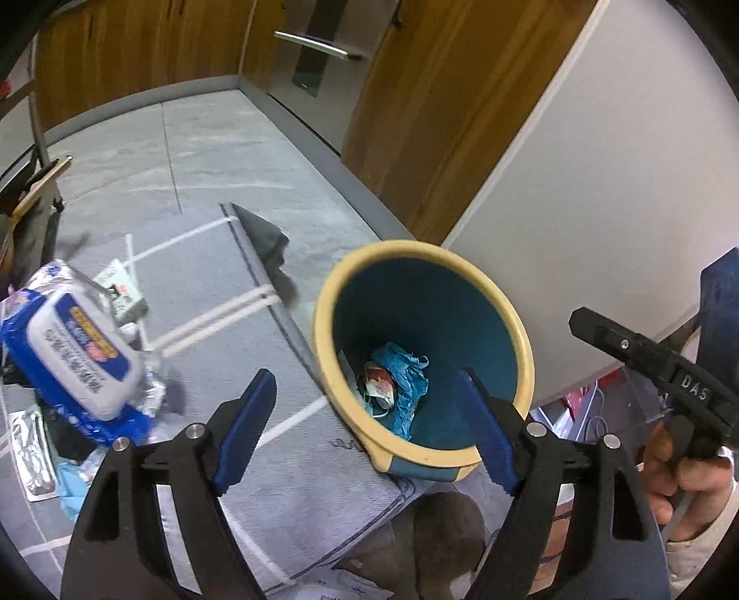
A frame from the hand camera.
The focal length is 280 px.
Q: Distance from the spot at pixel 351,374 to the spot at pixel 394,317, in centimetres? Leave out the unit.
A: 11.7
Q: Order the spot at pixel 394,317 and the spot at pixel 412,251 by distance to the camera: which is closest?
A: spot at pixel 412,251
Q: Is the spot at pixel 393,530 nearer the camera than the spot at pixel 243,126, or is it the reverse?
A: spot at pixel 393,530
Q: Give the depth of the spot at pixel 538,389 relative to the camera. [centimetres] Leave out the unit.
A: 36.3
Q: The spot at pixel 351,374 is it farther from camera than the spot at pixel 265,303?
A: Yes.
